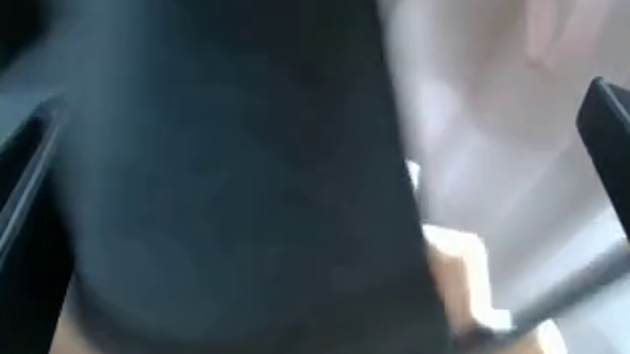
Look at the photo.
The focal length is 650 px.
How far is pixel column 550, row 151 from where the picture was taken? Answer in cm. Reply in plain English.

Pixel column 550, row 151 has a depth from the camera of 88.9 cm.

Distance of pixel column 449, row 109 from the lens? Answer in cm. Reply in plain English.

By my estimate, pixel column 449, row 109 is 102.2 cm from the camera.

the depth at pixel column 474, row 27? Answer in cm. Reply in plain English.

The camera sees pixel column 474, row 27 at a depth of 85.0 cm.

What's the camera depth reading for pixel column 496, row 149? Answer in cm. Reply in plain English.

From where the picture was taken, pixel column 496, row 149 is about 99.2 cm away.

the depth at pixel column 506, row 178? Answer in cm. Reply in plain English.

From the viewpoint of this photo, pixel column 506, row 178 is 100.8 cm away.

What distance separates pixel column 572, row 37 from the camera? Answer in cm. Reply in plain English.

Seen from the camera, pixel column 572, row 37 lies at a depth of 72.7 cm.

